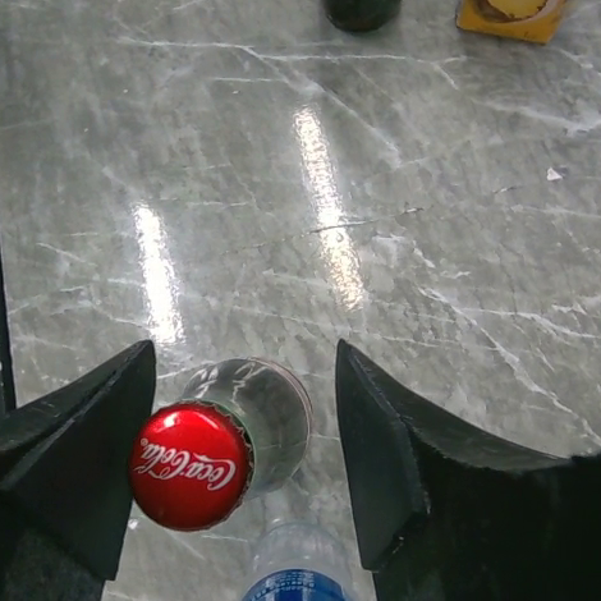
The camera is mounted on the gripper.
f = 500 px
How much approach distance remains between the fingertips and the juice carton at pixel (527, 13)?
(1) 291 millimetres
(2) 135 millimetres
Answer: 1
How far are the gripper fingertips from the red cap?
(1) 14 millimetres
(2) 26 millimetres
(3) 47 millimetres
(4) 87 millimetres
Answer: 3
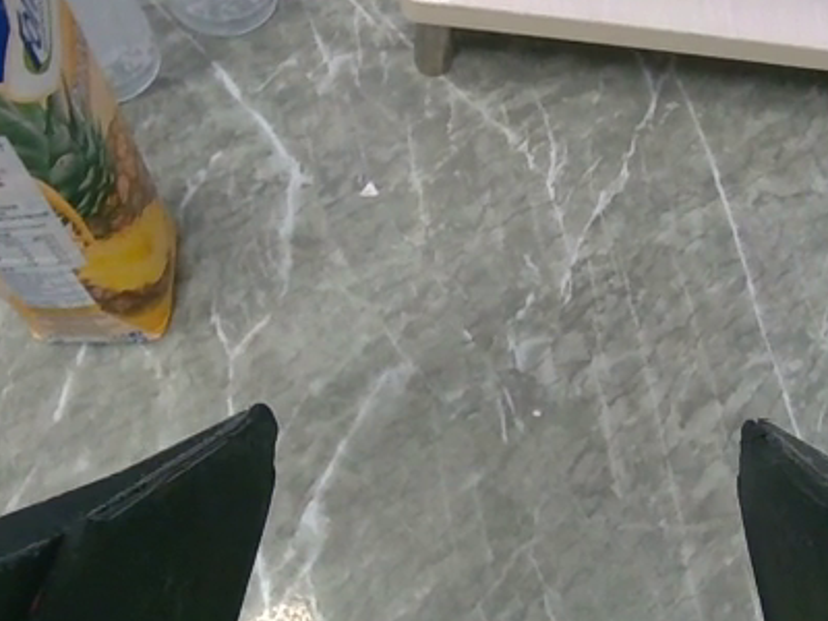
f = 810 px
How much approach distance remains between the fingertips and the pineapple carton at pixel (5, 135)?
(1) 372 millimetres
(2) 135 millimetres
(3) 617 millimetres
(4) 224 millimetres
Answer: 2
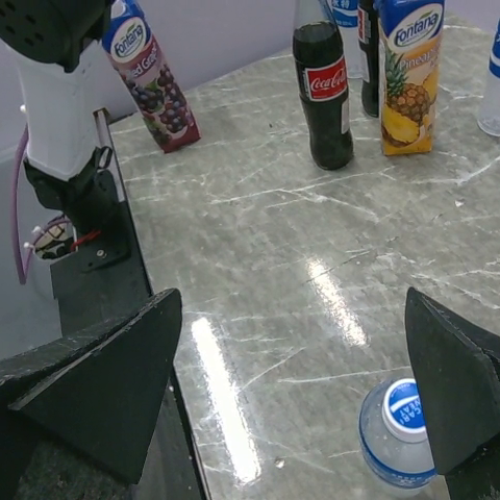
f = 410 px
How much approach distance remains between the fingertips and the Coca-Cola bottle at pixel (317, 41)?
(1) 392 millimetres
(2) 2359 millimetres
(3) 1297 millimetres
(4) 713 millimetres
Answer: 1
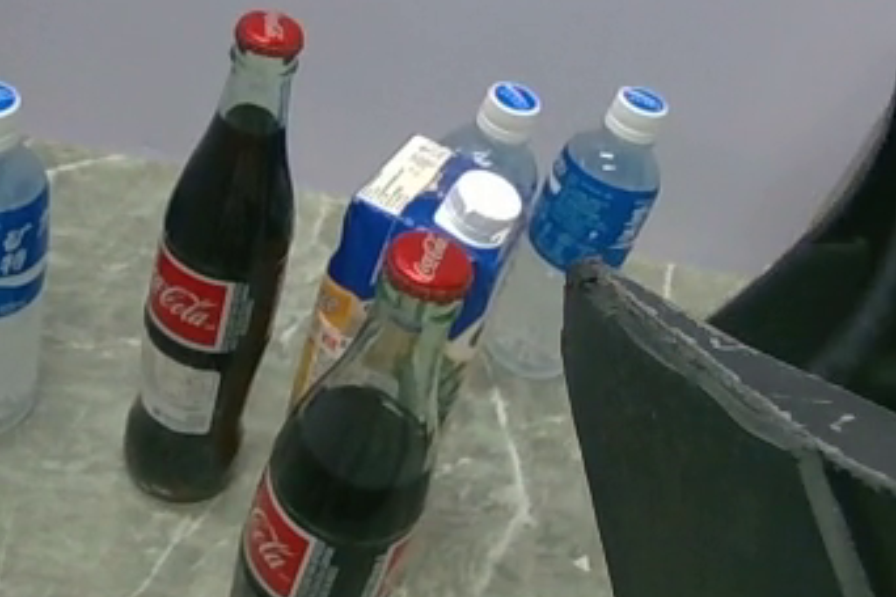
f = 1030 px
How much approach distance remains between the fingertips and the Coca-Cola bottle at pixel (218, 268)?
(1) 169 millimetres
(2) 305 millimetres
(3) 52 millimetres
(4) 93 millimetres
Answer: 1
